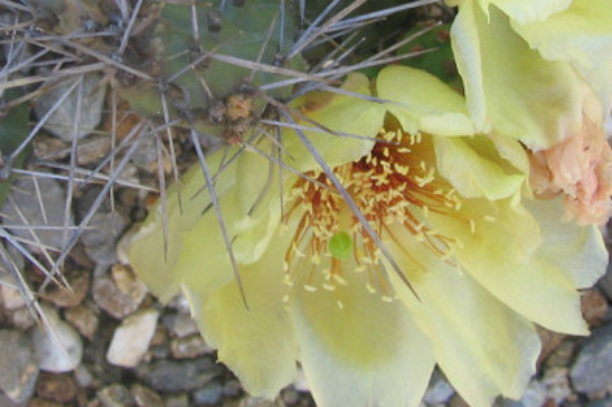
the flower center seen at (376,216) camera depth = 237 mm
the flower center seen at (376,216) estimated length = 28 mm
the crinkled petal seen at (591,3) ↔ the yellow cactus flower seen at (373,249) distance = 51 mm
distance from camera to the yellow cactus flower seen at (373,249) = 236 mm
